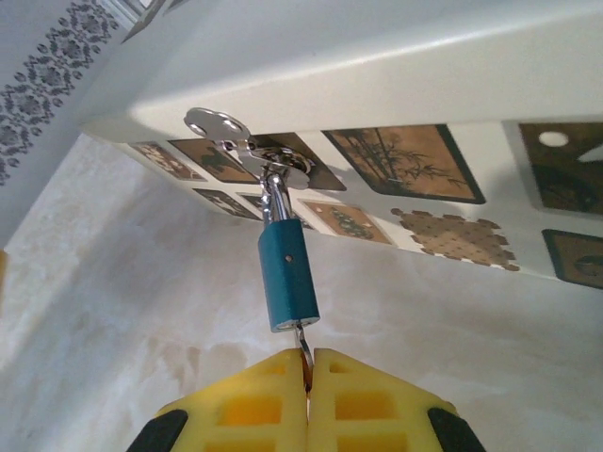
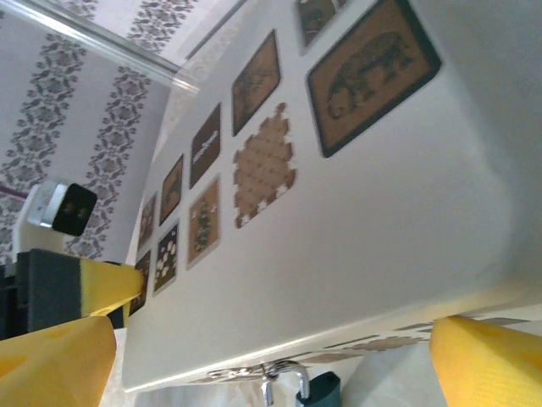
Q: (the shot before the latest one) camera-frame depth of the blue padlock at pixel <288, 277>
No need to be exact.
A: 8 cm
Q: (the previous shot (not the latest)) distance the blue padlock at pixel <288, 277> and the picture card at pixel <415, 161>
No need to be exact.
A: 4 cm
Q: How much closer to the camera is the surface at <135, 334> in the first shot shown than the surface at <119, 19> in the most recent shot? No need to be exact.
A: 43 cm
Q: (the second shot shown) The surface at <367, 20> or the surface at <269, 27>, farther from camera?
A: the surface at <269, 27>
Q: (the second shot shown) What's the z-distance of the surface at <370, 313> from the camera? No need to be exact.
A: 8 cm
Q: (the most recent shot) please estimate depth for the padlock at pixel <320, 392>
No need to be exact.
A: 17 cm
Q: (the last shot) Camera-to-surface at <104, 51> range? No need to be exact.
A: 69 cm
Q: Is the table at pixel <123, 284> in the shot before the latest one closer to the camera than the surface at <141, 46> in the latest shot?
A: yes
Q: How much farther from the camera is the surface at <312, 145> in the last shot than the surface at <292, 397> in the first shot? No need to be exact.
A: 4 cm
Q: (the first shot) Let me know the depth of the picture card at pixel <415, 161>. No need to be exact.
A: 7 cm
